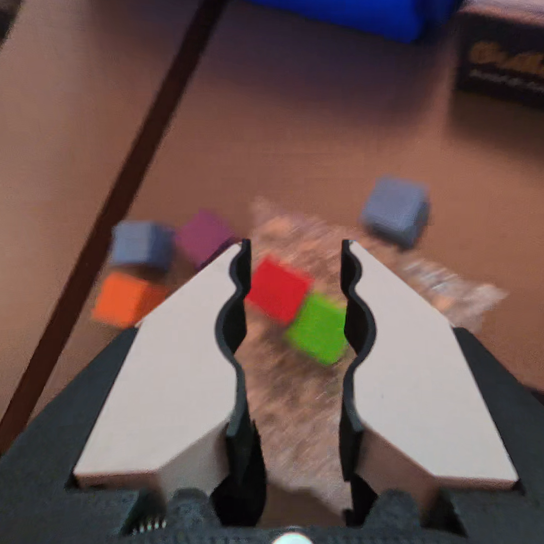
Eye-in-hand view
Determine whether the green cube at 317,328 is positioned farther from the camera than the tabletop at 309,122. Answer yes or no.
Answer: no
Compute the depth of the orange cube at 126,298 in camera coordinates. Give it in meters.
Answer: 0.231 meters
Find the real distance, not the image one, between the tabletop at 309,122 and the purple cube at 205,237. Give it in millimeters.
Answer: 95 millimeters
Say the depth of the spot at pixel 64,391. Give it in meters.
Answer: 0.079 meters
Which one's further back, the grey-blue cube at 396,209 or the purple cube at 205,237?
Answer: the purple cube
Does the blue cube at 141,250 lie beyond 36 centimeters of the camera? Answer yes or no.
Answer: no
